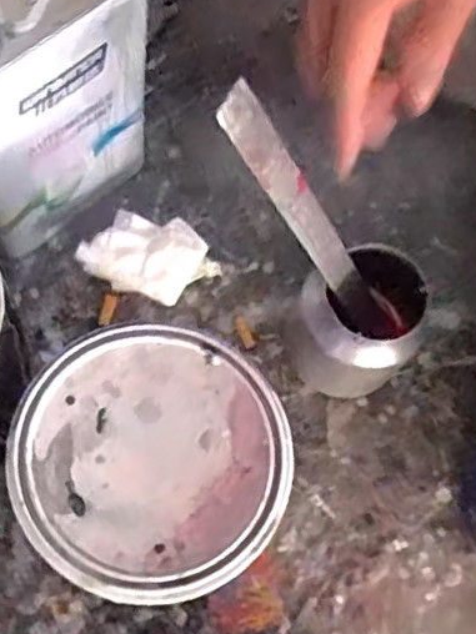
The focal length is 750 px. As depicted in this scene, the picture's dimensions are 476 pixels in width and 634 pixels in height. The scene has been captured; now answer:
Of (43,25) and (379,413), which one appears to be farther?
(379,413)

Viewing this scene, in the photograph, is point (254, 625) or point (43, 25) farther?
point (254, 625)

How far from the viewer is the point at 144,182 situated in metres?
0.711

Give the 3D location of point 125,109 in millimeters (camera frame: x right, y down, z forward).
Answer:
(-88, -159, 585)

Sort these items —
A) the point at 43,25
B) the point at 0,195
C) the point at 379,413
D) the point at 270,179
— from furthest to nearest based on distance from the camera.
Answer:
the point at 379,413 > the point at 0,195 > the point at 270,179 > the point at 43,25

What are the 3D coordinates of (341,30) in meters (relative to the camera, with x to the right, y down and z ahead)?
(0.046, -0.131, 0.365)

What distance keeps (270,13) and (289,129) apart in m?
0.131

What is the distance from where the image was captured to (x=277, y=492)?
1.411 ft

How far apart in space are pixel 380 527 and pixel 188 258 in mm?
280

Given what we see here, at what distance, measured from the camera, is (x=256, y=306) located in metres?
0.695

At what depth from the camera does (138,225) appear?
0.653 m

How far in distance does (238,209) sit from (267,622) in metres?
0.369

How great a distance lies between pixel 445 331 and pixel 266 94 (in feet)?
0.914

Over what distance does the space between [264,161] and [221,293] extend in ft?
0.746

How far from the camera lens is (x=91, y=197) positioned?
68.7 centimetres

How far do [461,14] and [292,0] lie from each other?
463 mm

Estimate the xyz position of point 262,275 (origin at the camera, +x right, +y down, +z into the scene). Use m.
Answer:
(0.021, -0.037, 0.707)

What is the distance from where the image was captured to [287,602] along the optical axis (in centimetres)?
59.7

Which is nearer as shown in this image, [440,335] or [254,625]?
[254,625]

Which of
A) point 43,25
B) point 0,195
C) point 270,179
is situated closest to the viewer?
point 43,25

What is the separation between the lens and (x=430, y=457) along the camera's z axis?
65.4 cm

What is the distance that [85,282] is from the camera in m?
0.684

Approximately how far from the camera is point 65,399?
0.435m
